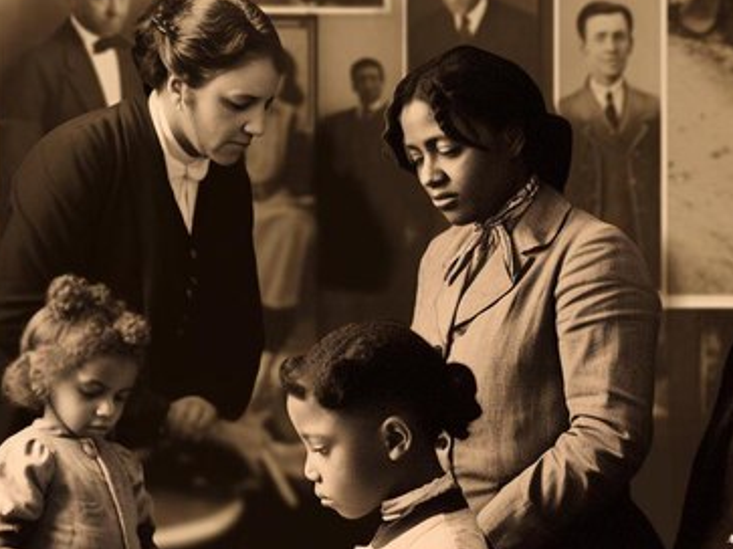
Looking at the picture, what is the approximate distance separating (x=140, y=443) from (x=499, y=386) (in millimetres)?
1240

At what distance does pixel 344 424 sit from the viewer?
2172 mm

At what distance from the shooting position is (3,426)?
13.0ft

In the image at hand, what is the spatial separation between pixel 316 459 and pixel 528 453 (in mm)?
846

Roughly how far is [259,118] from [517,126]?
1.11 m

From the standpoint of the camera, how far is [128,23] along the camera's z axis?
4.08 metres

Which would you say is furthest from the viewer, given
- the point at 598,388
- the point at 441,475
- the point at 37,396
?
the point at 37,396

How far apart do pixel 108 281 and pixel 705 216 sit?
1.35 m

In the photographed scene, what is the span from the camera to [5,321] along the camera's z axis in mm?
3981

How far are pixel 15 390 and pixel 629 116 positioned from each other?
1.51 meters

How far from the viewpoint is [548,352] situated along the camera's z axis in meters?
3.01

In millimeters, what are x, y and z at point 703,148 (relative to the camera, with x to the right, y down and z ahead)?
(758, -284, 4277)

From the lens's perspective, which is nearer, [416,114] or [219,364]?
[416,114]

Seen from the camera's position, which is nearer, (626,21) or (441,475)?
(441,475)

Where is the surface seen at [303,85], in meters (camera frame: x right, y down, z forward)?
(-0.14, -0.41, 4.12)

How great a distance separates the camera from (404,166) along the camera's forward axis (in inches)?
124

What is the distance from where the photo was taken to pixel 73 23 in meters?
4.06

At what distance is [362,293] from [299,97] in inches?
17.7

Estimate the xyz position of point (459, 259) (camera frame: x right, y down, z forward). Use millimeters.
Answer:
(155, -25, 3152)

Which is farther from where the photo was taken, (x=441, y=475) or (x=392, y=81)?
(x=392, y=81)

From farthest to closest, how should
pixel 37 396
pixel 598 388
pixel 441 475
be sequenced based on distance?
1. pixel 37 396
2. pixel 598 388
3. pixel 441 475

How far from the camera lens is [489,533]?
293 cm

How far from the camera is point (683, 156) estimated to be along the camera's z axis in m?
4.27
